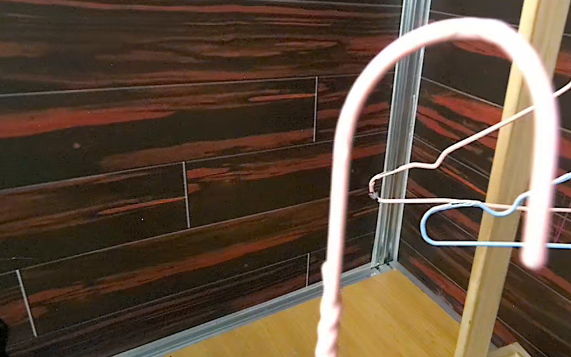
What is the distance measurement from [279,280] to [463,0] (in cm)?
58.9

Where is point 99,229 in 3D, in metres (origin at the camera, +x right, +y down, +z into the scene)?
(-0.267, 0.072, 0.691)

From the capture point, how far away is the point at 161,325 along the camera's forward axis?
0.80 metres

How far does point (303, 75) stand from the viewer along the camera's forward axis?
74.0cm

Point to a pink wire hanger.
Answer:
(335,276)

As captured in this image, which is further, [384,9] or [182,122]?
[384,9]

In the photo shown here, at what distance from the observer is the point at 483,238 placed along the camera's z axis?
48.9 cm

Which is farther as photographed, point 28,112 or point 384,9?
point 384,9

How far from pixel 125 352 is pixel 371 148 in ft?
1.82

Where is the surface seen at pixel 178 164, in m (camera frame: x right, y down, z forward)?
(-0.158, -0.020, 0.704)

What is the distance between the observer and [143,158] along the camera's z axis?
0.68 meters

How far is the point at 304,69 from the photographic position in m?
0.74

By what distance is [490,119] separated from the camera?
0.66 metres

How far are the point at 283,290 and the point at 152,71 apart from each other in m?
0.47

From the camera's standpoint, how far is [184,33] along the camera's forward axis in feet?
2.10

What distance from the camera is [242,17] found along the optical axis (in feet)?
2.17

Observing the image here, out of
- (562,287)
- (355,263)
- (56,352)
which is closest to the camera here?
(562,287)

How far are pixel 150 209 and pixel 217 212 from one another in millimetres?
107
